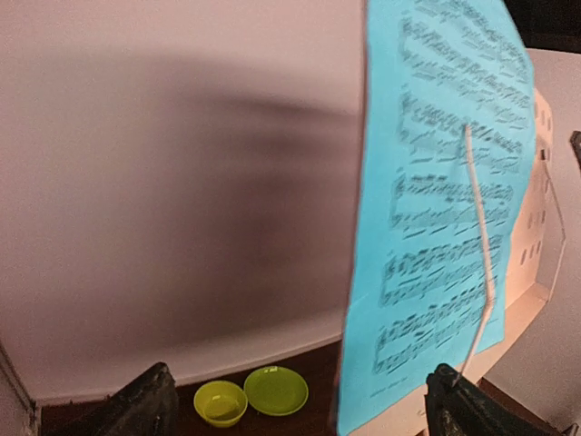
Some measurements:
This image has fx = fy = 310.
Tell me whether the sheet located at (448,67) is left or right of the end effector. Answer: Right, no doubt.
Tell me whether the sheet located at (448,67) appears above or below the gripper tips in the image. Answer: In the image, the sheet located at (448,67) is above the gripper tips.
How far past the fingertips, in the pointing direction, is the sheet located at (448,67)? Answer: Close to 10.5 centimetres.
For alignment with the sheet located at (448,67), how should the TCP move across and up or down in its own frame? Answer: It's 8.3 centimetres right and 11.0 centimetres up.
